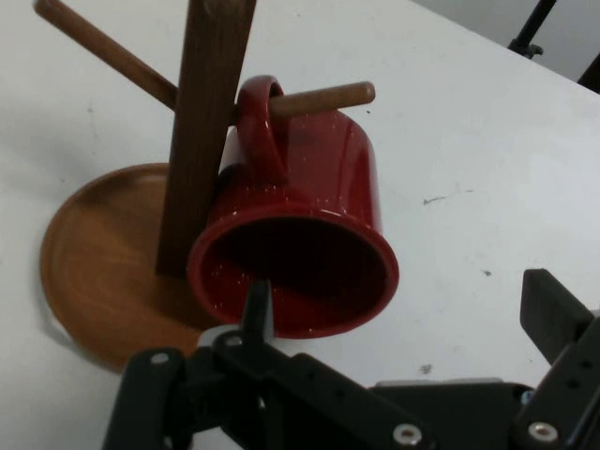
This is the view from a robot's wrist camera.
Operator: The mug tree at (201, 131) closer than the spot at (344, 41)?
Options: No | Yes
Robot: Yes
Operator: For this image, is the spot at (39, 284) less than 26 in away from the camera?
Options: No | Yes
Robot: Yes
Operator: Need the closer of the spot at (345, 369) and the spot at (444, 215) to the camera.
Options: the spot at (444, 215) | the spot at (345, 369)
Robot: the spot at (345, 369)
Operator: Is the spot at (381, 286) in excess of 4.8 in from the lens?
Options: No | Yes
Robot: Yes
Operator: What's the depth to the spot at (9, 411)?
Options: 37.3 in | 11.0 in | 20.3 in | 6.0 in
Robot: 11.0 in
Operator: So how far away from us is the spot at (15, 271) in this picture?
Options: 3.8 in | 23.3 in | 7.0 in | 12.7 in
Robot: 12.7 in
